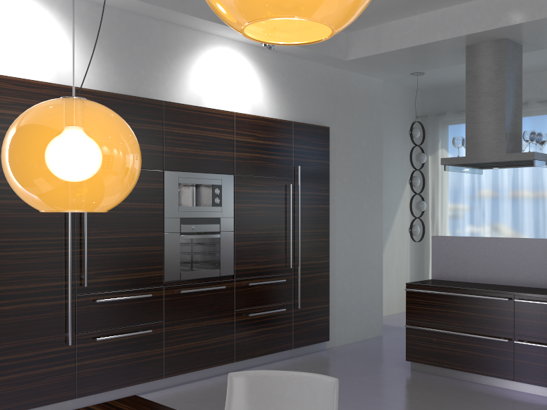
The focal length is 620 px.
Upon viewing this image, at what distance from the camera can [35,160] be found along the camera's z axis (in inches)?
61.8

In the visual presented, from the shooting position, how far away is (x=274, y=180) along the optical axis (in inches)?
250

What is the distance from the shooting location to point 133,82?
209 inches

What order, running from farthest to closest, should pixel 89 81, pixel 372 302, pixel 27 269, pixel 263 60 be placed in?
pixel 372 302
pixel 263 60
pixel 89 81
pixel 27 269

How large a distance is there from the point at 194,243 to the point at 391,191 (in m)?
4.53

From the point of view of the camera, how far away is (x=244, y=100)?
6.16 metres

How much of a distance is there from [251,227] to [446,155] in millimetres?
4549

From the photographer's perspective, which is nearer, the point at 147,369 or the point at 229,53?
the point at 147,369

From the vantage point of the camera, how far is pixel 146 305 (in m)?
5.28

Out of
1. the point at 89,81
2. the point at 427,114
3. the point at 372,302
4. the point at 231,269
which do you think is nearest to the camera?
the point at 89,81

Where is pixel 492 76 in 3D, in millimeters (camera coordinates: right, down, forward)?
(2115, -1238, 5945)

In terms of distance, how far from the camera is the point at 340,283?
716cm

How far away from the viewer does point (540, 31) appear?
5.63m

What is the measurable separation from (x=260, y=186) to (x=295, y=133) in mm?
761

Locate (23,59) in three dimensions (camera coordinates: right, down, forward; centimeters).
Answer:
(-182, -106, 467)

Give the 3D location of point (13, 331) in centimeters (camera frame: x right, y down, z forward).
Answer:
(-185, 90, 452)

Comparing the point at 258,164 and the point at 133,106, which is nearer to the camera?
the point at 133,106

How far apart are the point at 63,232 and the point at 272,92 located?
2.66 meters

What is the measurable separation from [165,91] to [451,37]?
2730 millimetres

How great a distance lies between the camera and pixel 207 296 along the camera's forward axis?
226 inches

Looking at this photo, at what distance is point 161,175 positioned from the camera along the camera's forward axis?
213 inches

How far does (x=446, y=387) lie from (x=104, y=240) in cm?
316
